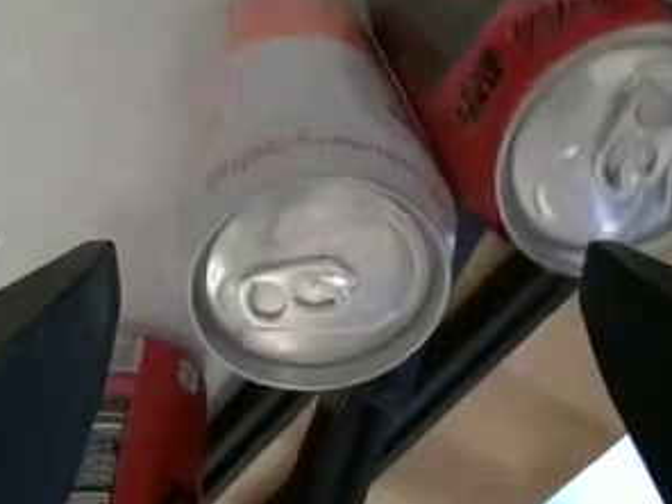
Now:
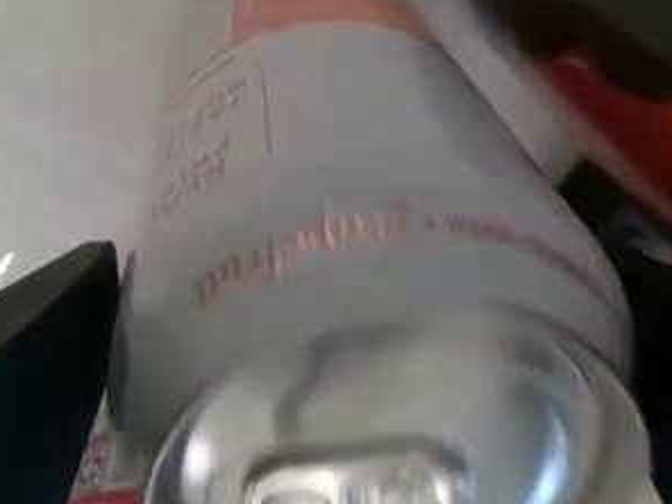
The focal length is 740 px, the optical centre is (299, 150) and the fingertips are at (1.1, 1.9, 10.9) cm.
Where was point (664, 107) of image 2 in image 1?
[429, 90]
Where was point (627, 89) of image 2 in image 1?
[417, 80]
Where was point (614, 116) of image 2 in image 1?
[412, 93]
